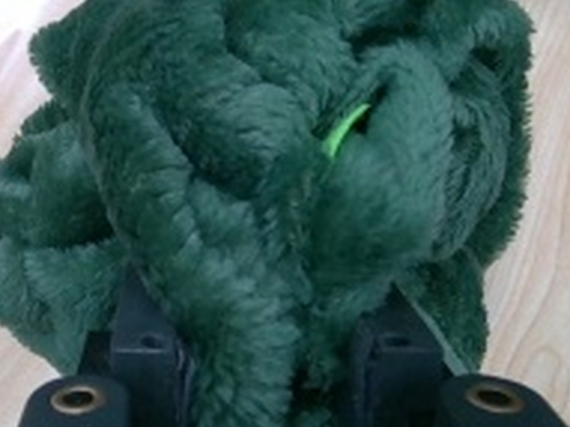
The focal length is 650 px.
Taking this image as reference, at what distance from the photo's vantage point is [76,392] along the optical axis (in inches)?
2.68

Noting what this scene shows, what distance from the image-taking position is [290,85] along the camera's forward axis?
7.3 centimetres

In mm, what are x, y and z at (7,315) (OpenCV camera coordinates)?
(-47, 17, 104)

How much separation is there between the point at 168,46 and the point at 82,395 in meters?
0.041

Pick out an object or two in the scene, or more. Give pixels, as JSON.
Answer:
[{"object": "green plush cloth", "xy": [261, 171]}]

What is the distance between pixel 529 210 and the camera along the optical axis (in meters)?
0.274

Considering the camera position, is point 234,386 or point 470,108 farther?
point 470,108

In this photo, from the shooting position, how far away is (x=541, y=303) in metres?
0.260

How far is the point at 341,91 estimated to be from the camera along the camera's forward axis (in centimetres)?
7.6

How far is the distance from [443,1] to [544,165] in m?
0.205

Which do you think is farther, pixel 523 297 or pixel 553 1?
pixel 553 1

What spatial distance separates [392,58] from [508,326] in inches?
7.86

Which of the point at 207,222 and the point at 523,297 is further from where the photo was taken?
the point at 523,297

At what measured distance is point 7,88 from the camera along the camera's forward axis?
0.984ft

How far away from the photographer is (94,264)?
94 mm

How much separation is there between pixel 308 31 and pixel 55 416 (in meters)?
0.050

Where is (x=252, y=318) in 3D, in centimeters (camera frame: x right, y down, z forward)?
(-0.4, 1.2, 7.2)

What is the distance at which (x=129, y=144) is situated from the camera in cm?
7.1
